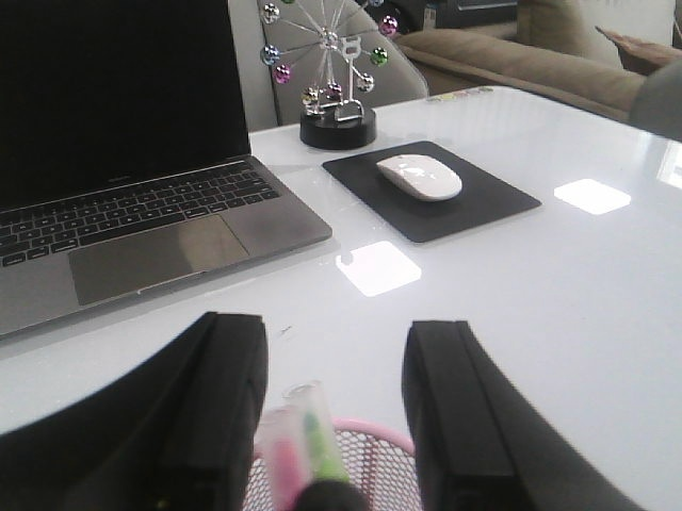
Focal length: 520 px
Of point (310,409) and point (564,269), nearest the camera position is point (310,409).
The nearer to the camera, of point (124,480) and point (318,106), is point (124,480).
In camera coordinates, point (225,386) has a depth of 0.091 meters.
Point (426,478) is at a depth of 0.088 meters.
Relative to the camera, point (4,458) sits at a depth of 0.065 meters.
